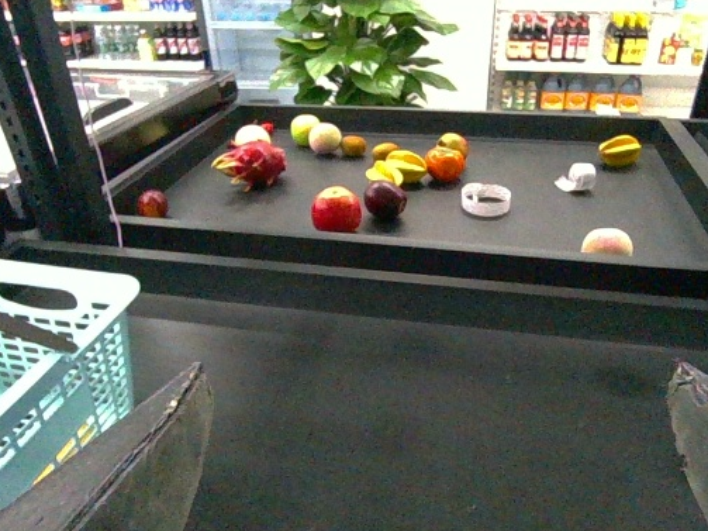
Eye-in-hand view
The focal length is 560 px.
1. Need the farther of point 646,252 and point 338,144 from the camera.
point 338,144
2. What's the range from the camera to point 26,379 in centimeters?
49 cm
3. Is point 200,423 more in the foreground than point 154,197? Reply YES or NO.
YES
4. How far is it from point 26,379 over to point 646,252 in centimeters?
95 cm
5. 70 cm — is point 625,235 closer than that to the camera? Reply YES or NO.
NO
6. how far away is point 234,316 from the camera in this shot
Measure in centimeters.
88 cm
